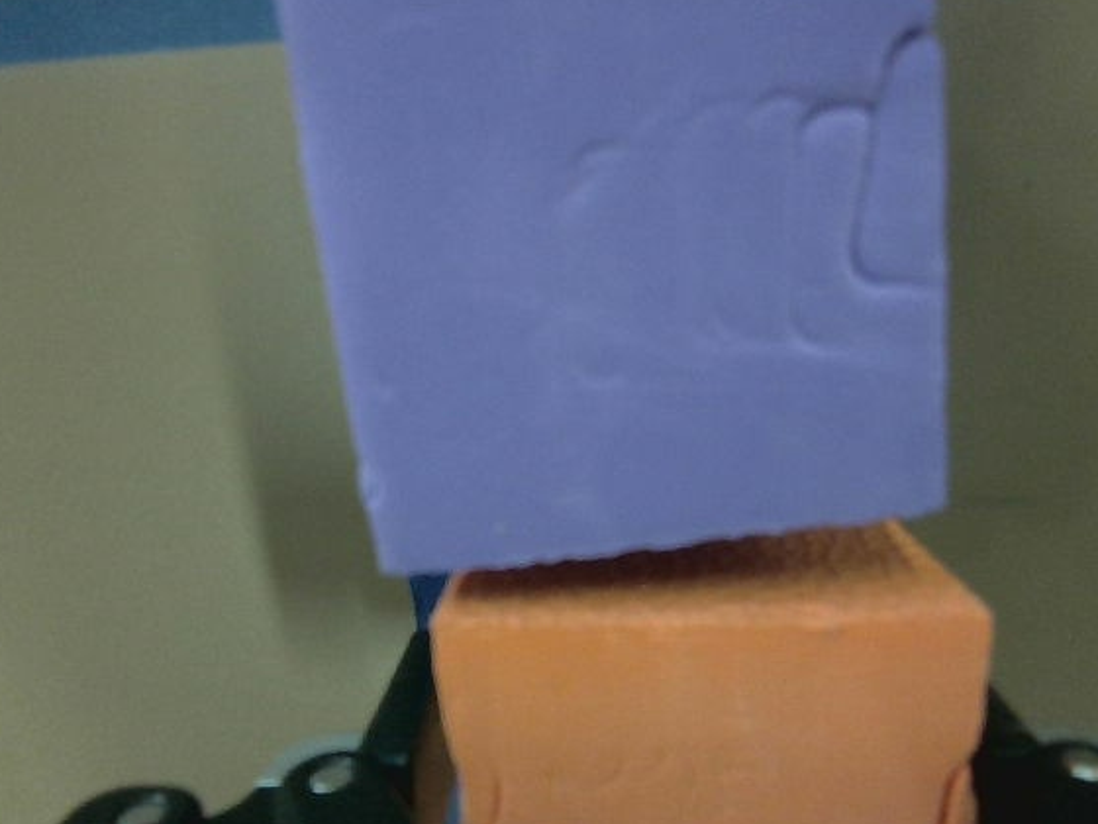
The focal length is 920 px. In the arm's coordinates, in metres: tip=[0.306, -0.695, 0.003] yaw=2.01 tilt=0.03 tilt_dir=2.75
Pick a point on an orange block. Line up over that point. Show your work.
Orange block: pixel (716, 740)
Spot straight below the gripper: (680, 662)
Offset right in the image ~ 0.000 m
Offset up in the image ~ 0.017 m (measured parallel to the ground, though from here the point appears below the landing spot)
Image right, in the arm's axes = (cos(yaw), sin(yaw)) = (cos(2.01), sin(2.01)) = (-0.425, 0.905)
Image up, in the arm's axes = (-sin(yaw), cos(yaw)) = (-0.905, -0.425)
Move = offset right * image right + offset up * image up = 0.000 * (-0.425, 0.905) + 0.017 * (-0.905, -0.425) = (-0.015, -0.007) m
Target = tip + move = (0.306, -0.695) + (-0.015, -0.007) = (0.291, -0.702) m
Distance to move = sqrt((-0.015)**2 + (-0.007)**2) = 0.017 m
Already lined up (within 0.02 m)? 0.017 < 0.02, so yes
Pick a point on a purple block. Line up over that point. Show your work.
Purple block: pixel (638, 267)
Spot straight below the gripper: (680, 662)
Offset right in the image ~ -0.008 m
Offset up in the image ~ 0.068 m
Image right, in the arm's axes = (cos(yaw), sin(yaw)) = (cos(2.01), sin(2.01)) = (-0.425, 0.905)
Image up, in the arm's axes = (-sin(yaw), cos(yaw)) = (-0.905, -0.425)
Move = offset right * image right + offset up * image up = -0.008 * (-0.425, 0.905) + 0.068 * (-0.905, -0.425) = (-0.058, -0.036) m
Target = tip + move = (0.306, -0.695) + (-0.058, -0.036) = (0.248, -0.731) m
Distance to move = sqrt((-0.058)**2 + (-0.036)**2) = 0.068 m
Already lined up (within 0.02 m)? 0.068 >= 0.02, so no
